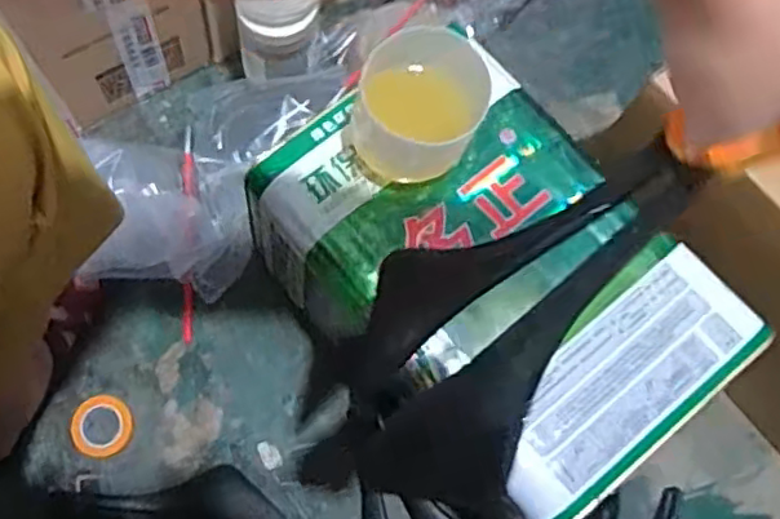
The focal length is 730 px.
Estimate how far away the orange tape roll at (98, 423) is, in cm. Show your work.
Endpoints: (100, 394), (100, 460)
Actual size ~ 6.8 cm
Apparent size = 460 - 394 = 66 px
Distance from the camera = focal length * actual size / apparent size = 730 * 6.8 / 66 = 75.2 cm
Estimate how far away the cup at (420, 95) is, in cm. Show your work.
Endpoints: (417, 25), (417, 184)
Actual size ~ 11.9 cm
Apparent size = 184 - 25 = 159 px
Distance from the camera = focal length * actual size / apparent size = 730 * 11.9 / 159 = 54.6 cm
